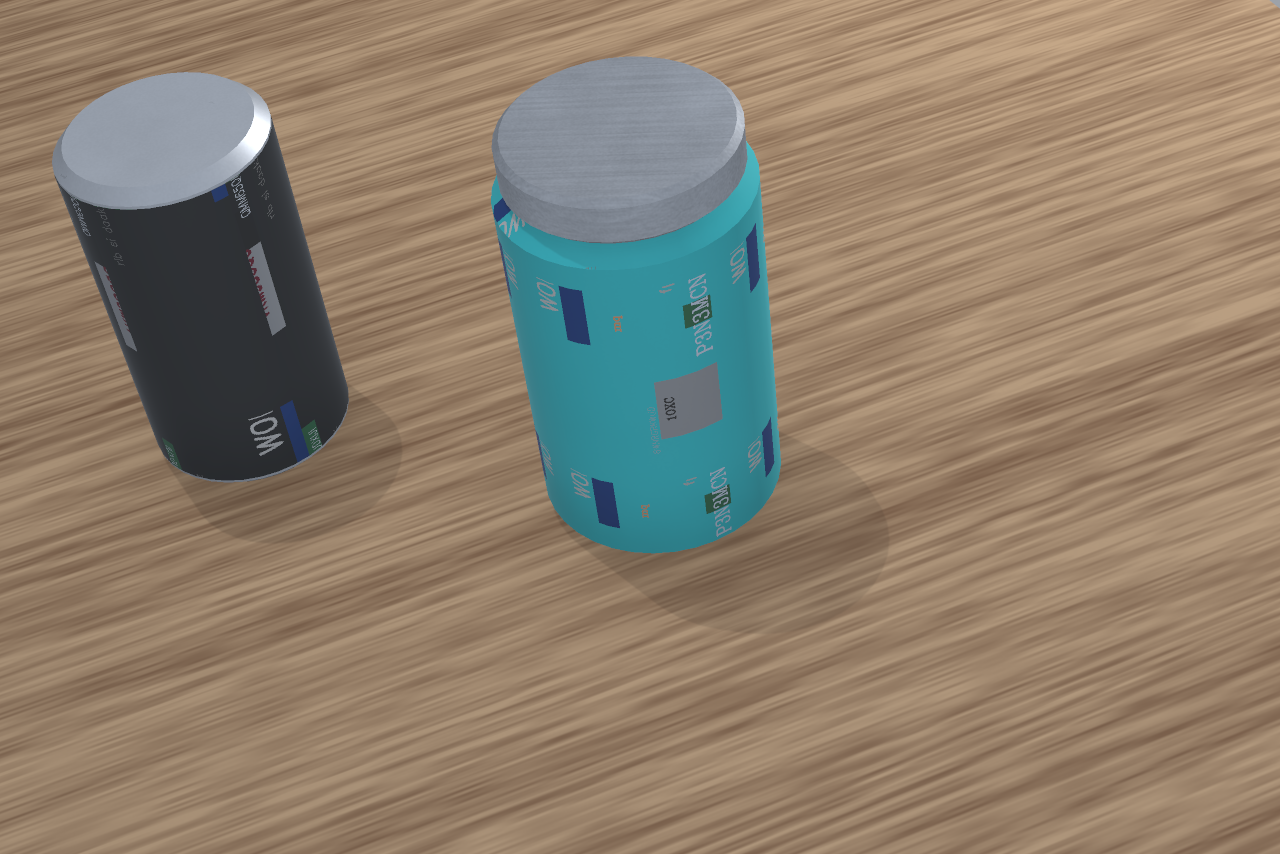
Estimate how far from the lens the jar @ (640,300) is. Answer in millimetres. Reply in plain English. Around 525 mm.
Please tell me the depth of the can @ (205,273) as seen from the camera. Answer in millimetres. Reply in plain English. The camera is 581 mm from the can @ (205,273).
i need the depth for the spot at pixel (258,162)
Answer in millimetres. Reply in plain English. It's 575 mm away.
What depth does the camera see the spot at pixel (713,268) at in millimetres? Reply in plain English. Close to 528 mm.
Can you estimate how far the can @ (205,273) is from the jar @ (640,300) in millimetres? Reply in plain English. Approximately 141 mm.
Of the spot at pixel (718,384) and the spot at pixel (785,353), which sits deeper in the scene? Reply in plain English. The spot at pixel (785,353) sits farther back.
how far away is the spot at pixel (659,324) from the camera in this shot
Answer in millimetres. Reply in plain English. The depth is 532 mm.
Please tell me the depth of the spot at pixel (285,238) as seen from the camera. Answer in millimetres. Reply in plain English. Estimated at 598 mm.
